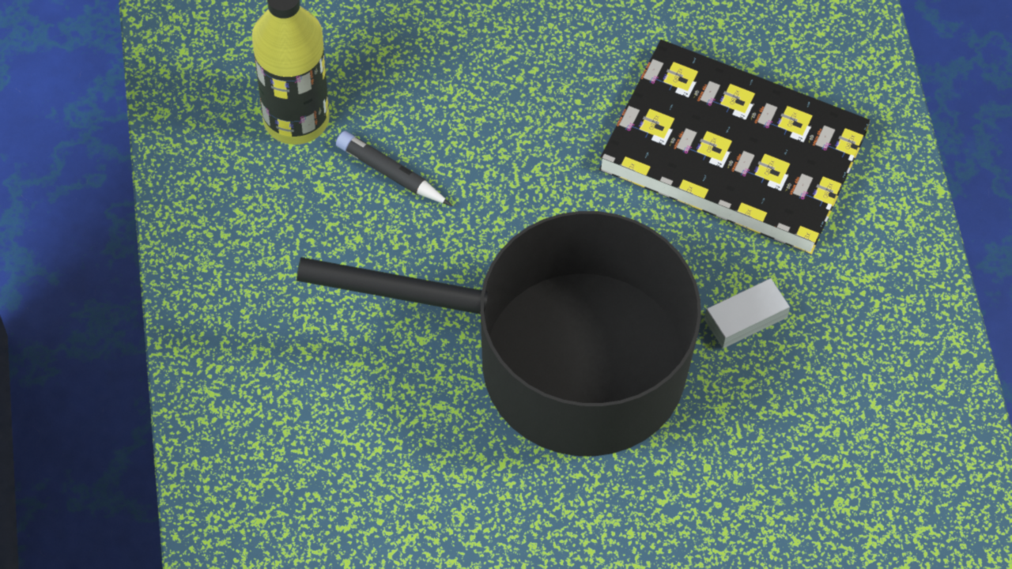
So how far away from us is the block at [746, 313] in this picture? I need it in feet. Use a full sentence.

The estimated depth of the block at [746, 313] from the camera is 7.5 ft.

So how far away from us is the pot at [569, 327] in this picture? I need it in feet. Use a full sentence.

The estimated depth of the pot at [569, 327] from the camera is 7.5 ft.

So how far away from us is the book at [734, 145] in this picture? I need it in feet. Use a full sentence.

The estimated depth of the book at [734, 145] from the camera is 7.8 ft.

So how far away from us is the bottle at [291, 73] in this picture? I need it in feet. Use a full sentence.

The estimated depth of the bottle at [291, 73] from the camera is 7.4 ft.

So how far away from us is the point at [847, 378] in this picture? I need it in feet. Use a full sentence.

The estimated depth of the point at [847, 378] from the camera is 7.5 ft.

So how far away from us is the point at [307, 261] in this picture? I need it in feet. Use a full sentence.

The estimated depth of the point at [307, 261] from the camera is 7.1 ft.

